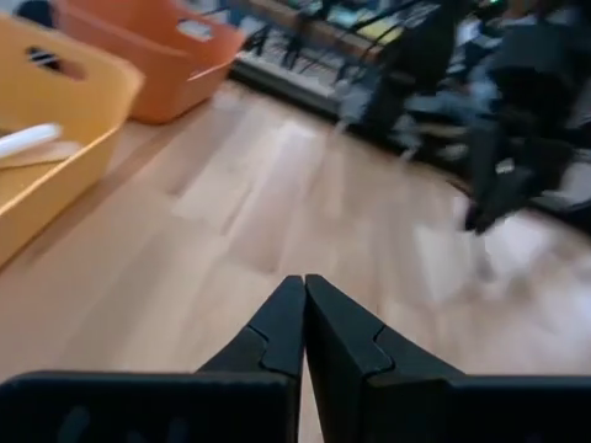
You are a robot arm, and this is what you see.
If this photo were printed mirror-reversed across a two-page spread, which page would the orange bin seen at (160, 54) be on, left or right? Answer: Right.
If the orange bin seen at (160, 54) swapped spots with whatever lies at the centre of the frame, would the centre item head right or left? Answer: Left.
